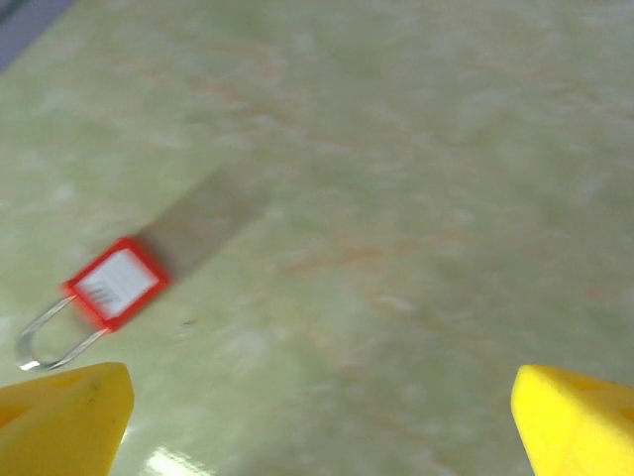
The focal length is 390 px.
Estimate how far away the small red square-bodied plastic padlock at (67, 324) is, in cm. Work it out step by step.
Physical size ≈ 9.6 cm
Endpoints: (20, 363), (152, 257)
Size in pixels = √((152 − 20)² + (363 − 257)²) = 169 px
Depth = focal length × physical size / size in pixels = 390 × 9.6 / 169 = 22.2 cm
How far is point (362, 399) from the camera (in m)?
0.27
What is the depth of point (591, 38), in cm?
35.0
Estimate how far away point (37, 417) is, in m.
0.06
